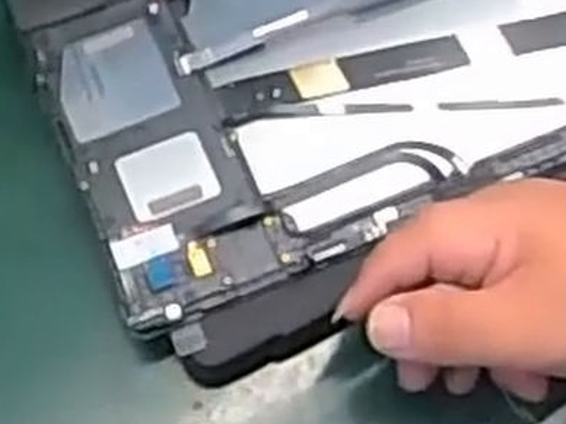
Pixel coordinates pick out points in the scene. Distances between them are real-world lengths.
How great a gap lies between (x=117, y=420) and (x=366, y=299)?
102mm

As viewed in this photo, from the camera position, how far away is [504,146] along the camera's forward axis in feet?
1.37

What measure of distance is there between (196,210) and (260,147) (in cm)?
3.4

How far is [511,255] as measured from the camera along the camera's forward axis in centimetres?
36.5

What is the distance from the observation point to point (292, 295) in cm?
40.4

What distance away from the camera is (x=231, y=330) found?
1.315 feet

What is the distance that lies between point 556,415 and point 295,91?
0.15m

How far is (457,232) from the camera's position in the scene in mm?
374

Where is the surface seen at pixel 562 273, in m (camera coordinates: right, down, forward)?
(0.084, 0.018, 0.362)

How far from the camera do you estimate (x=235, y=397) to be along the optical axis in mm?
414

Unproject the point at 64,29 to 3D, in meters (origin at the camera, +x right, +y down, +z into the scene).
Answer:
(-0.083, -0.069, 0.436)

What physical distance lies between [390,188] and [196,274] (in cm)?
7.4

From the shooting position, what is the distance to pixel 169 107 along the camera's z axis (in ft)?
1.40

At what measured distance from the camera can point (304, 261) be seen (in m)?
0.41

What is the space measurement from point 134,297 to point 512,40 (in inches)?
6.69

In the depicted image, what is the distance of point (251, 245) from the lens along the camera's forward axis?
408 mm

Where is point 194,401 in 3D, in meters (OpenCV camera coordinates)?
(-0.031, 0.066, 0.412)

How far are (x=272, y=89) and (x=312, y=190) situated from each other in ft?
0.14
